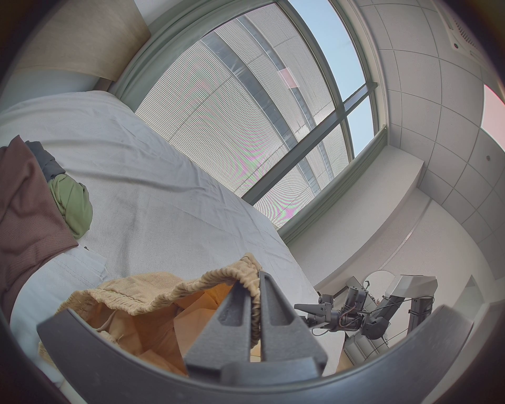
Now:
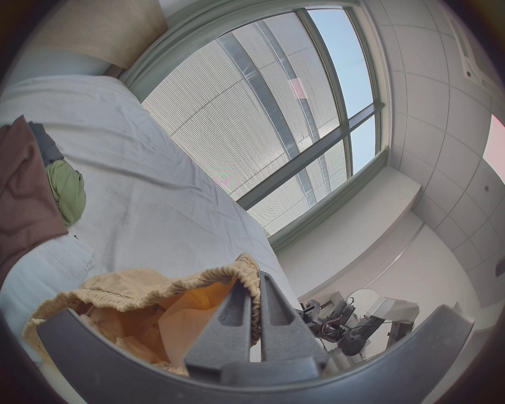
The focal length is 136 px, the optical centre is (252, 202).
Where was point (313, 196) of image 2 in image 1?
[316, 184]
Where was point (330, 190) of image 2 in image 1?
[333, 175]
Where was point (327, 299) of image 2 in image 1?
[343, 285]
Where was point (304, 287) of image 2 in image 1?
[319, 275]
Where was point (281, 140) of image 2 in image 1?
[278, 132]
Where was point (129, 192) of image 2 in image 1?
[135, 198]
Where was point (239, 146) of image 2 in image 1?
[237, 143]
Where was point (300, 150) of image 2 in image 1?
[298, 139]
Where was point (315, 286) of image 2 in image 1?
[329, 274]
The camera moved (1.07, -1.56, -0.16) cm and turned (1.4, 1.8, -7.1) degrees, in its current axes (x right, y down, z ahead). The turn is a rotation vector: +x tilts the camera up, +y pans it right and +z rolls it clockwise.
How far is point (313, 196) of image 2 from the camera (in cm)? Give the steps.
Same point in image 1: (316, 184)
Lens distortion: small
Corrected for the turn = (316, 184) rotated by (-1.4, -1.8, 7.1) degrees = (312, 195)
Parallax in x = 312 - 313 = -1 px, too small to triangulate
Depth ~ 186.5 cm
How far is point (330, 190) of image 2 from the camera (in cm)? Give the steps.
Same point in image 1: (333, 175)
Lens distortion: too large to triangulate
Depth ~ 193.1 cm
